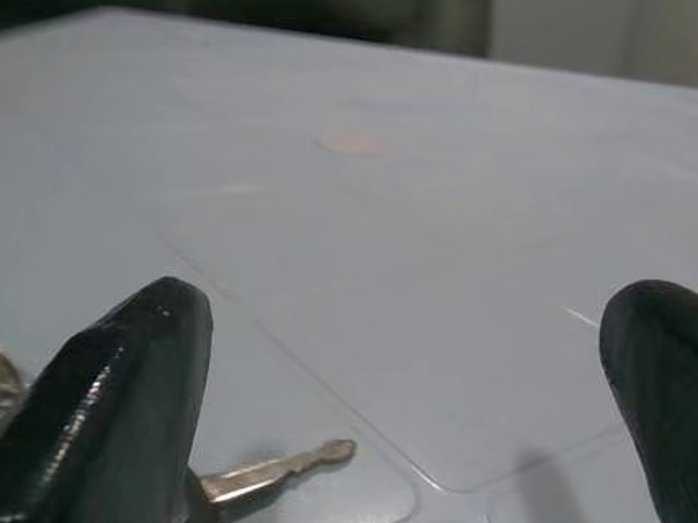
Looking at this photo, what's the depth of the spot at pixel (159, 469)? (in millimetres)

76 mm

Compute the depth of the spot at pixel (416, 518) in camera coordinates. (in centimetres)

16.6 cm

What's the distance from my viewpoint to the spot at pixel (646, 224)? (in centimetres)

36.3 cm

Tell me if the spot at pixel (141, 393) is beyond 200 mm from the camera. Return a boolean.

False

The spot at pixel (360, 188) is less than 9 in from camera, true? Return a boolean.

False

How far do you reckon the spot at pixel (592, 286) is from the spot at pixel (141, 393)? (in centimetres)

25.3 cm

